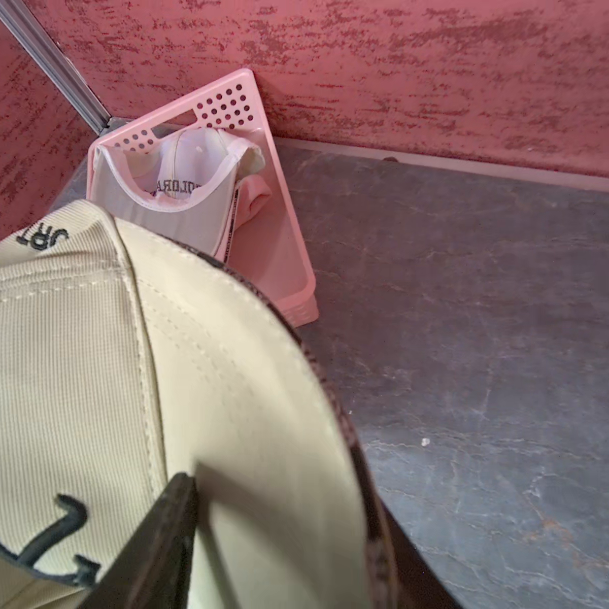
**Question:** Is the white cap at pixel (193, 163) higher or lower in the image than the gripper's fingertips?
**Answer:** higher

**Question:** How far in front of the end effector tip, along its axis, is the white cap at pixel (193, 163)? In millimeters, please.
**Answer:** ~420 mm

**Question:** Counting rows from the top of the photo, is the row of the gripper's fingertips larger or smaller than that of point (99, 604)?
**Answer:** smaller

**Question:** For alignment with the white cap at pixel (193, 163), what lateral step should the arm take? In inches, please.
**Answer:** 3.9 in to the left

